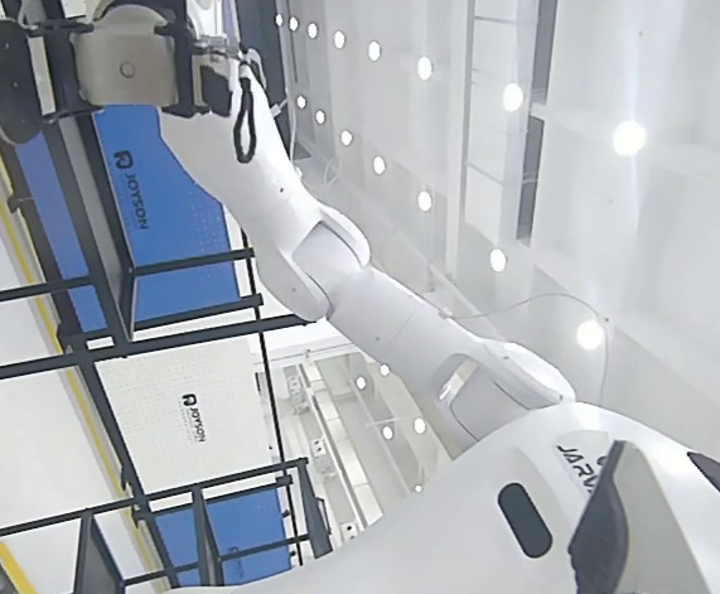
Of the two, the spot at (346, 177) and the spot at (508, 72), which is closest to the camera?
spot at (508, 72)

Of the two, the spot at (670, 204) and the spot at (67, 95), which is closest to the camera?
spot at (67, 95)

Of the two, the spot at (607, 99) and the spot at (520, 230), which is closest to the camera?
spot at (607, 99)

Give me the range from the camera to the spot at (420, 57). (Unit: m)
5.93

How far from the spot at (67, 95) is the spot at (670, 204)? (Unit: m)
4.64

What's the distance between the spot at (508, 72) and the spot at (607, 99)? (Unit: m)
0.89

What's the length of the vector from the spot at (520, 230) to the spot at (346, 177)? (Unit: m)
2.30

